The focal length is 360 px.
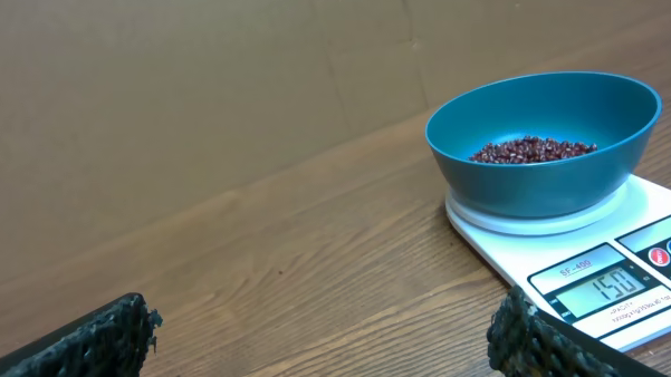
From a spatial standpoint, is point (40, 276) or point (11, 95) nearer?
point (11, 95)

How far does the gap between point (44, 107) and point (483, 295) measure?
1.956 feet

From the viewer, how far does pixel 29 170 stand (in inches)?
20.42

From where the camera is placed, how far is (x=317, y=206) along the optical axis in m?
0.477

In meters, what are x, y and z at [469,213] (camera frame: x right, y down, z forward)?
(0.117, 0.022, 0.318)

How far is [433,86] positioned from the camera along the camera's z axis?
635mm

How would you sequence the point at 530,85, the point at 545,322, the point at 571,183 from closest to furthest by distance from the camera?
the point at 545,322, the point at 571,183, the point at 530,85

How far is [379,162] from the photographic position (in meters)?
0.531

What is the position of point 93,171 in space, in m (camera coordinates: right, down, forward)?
(-0.371, -0.027, 0.544)

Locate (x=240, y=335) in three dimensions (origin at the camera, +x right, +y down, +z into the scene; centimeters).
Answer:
(-8.7, 13.4, 33.0)

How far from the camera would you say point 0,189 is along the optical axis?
0.519m

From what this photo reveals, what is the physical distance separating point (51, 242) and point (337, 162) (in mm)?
477

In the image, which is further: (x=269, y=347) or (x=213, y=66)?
(x=213, y=66)

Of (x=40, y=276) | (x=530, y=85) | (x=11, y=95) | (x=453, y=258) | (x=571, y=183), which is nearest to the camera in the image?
(x=571, y=183)

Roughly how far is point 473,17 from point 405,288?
0.501 m

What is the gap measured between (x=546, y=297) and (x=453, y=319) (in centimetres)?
6.6

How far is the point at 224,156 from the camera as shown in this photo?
589 millimetres

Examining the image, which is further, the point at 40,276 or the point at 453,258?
the point at 40,276

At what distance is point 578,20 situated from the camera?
25.82 inches

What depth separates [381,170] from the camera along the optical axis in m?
0.509

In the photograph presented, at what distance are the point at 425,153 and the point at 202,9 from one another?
371 mm

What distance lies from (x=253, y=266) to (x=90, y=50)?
0.372m

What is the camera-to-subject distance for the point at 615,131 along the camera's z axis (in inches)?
12.04
